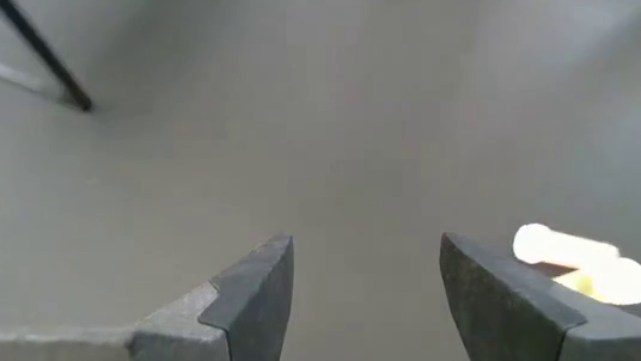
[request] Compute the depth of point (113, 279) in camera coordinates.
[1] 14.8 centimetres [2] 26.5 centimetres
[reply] [2]
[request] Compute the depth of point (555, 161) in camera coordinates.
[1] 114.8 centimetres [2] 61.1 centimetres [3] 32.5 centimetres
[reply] [3]
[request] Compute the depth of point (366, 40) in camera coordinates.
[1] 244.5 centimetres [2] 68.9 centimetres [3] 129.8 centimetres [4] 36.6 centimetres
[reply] [4]
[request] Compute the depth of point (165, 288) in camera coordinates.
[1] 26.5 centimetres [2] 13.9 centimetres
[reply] [1]
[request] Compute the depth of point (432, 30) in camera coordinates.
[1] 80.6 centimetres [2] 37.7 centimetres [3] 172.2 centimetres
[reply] [2]
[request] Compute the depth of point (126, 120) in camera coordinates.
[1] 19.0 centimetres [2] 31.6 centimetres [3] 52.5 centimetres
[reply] [2]
